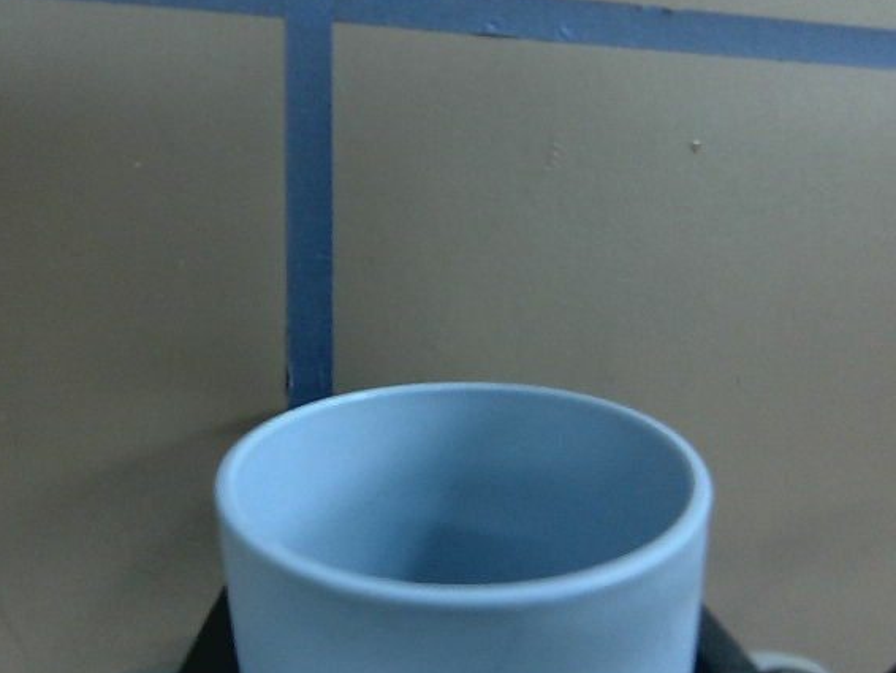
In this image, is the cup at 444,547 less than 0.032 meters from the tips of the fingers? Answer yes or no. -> Yes
